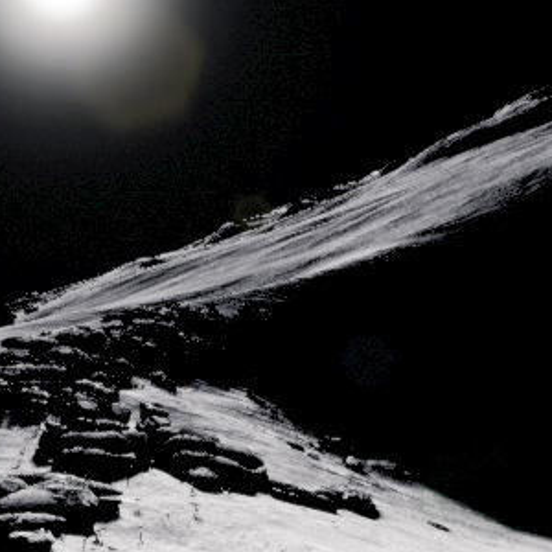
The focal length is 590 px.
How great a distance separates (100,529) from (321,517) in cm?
671

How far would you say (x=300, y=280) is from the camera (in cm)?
5382

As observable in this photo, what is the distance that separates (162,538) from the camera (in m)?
9.18

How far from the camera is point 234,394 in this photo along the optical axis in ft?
87.6

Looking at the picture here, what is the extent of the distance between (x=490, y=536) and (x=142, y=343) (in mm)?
18030

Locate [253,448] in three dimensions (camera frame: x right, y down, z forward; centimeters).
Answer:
(-70, 576, 1949)

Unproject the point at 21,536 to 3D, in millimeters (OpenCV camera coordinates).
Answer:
(-3029, 3148, 7197)

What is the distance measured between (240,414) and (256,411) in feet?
5.05

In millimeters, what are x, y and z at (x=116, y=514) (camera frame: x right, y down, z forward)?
(-2584, 3956, 9805)

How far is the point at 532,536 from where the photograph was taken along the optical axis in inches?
790

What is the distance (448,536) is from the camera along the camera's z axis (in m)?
16.5

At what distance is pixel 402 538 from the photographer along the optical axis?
14.2m

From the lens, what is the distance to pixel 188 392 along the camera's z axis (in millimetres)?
24298

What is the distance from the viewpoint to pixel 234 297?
4744 centimetres

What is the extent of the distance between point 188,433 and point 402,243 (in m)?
53.7

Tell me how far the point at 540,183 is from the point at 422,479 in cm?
6058

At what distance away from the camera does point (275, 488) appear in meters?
16.4

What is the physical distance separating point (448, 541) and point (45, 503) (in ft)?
37.3
